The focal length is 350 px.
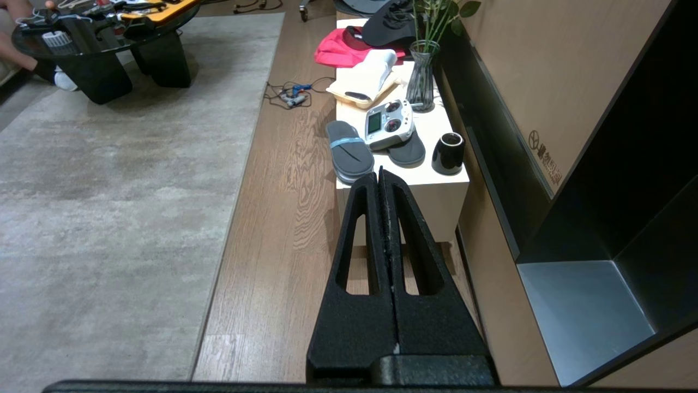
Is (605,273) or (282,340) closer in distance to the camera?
(605,273)

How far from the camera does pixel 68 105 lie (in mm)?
2072

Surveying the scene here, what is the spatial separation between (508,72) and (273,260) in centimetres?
98.1

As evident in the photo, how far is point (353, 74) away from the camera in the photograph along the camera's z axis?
130.2 cm

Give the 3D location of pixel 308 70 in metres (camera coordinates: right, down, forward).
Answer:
(-0.253, -0.766, 2.216)

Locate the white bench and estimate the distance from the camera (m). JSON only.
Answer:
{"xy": [452, 194], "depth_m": 1.055}

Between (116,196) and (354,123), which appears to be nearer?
(354,123)

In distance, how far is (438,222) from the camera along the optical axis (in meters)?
1.146

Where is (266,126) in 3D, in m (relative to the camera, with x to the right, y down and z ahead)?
(-0.432, -0.347, 1.856)

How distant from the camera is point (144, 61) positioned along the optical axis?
6.789ft

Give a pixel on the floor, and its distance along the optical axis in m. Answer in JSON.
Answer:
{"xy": [272, 218], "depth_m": 1.444}

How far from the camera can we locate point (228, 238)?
1386mm

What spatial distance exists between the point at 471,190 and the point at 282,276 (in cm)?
71.8

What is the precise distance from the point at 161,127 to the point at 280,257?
3.623 ft

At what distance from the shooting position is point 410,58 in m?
1.445

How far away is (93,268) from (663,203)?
5.895ft

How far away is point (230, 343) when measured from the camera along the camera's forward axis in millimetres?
1113

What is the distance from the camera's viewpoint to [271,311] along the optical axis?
3.856ft

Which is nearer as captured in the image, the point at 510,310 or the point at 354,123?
the point at 510,310
